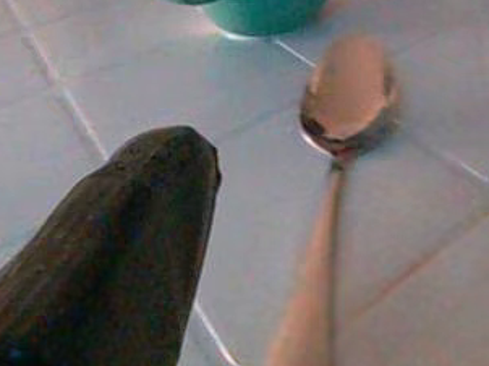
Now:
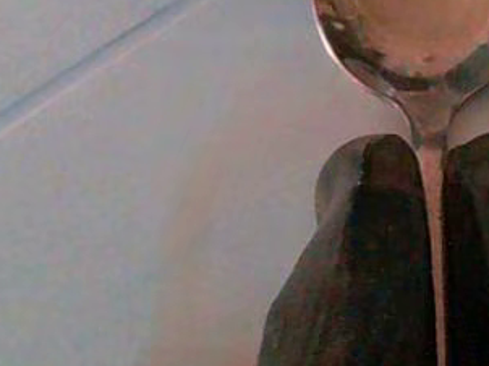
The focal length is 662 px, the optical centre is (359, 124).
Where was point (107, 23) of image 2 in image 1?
[216, 127]
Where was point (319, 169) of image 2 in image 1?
[326, 168]
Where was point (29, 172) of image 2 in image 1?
hidden
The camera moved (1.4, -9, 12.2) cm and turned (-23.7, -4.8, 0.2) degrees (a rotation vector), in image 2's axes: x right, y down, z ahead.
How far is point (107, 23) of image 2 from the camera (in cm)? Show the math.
Same point in image 1: (216, 127)
Lens distortion: small
Without the rotation = (216, 127) rotated by (23.7, 4.8, -0.2) degrees = (263, -160)
Disparity in y = -160 - 23 = -183 px
Pixels from centre = -160 - 124 = -284 px
Depth = (focal length · move down - pixels from centre · move ahead) / disparity = (662 · (-9) - (-284) · 12.2) / (-183) = (-5958 - (-3464.8)) / (-183) = -2493.2 / (-183) = 13.6 cm
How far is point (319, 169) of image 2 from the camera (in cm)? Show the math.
Same point in image 1: (326, 168)
Lens distortion: small
Without the rotation = (326, 168) rotated by (23.7, 4.8, -0.2) degrees = (382, -116)
Disparity in y = -116 - 169 = -285 px
Pixels from centre = -116 - 124 = -240 px
Depth = (focal length · move down - pixels from centre · move ahead) / disparity = (662 · (-9) - (-240) · 12.2) / (-285) = (-5958 - (-2928)) / (-285) = -3030 / (-285) = 10.6 cm
